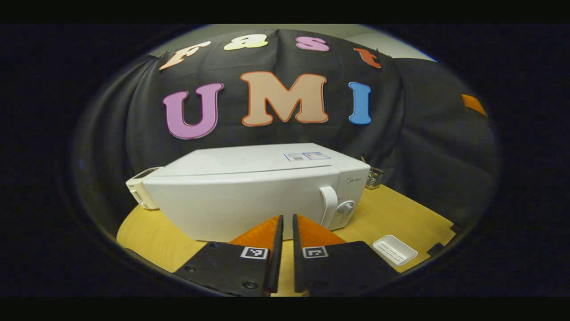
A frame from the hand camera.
1. How far away does the spot at pixel (275, 212) sit from the point where this was shot? Use centimeters.
Approximately 22.4cm.
2. please estimate depth for the white microwave at (249, 191)
Use centimeters.
It's about 19.8cm away.
3. What's the camera depth reading for the round knob at (344, 208)? Use centimeters.
Estimated at 25.6cm.
4. Would you say the yellow table at (400, 209) lies more than 20cm from where the camera is?
yep
5. So how far away from us is the spot at pixel (376, 131) in this picture? Use centimeters.
Maybe 57.3cm.
6. What's the depth to the spot at pixel (222, 78)? Use centimeters.
I'd say 42.5cm.
7. Kindly provide the distance between the white microwave at (249, 191) and the round knob at (344, 208). Use centimeters.
The distance is about 19.0cm.
